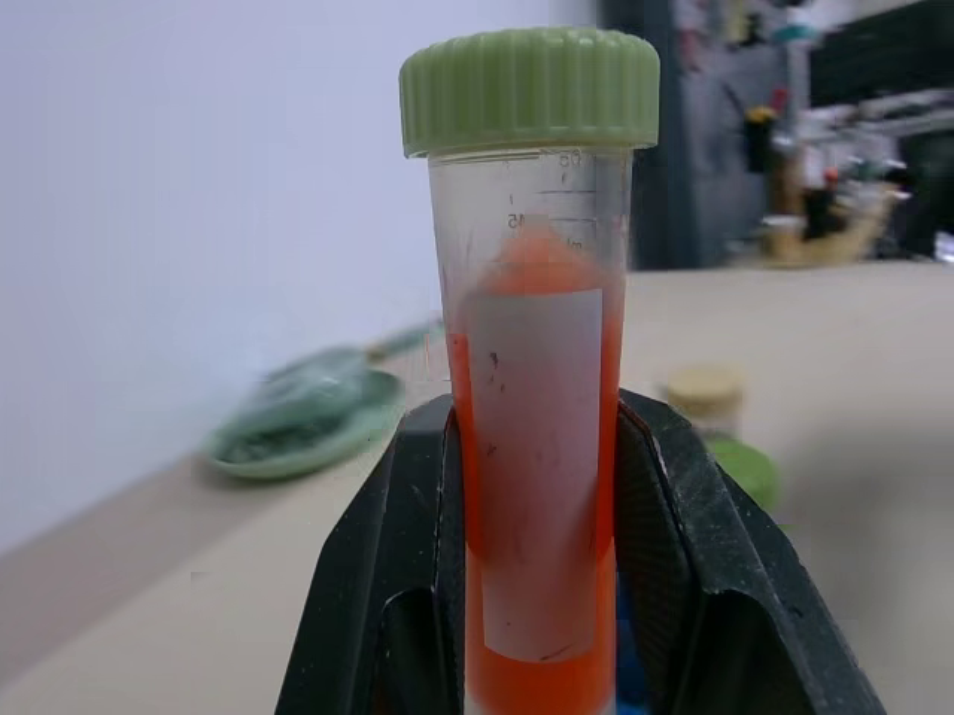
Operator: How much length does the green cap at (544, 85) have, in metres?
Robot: Somewhere around 0.033 meters.
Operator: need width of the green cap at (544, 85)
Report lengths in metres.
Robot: 0.013 meters, roughly.
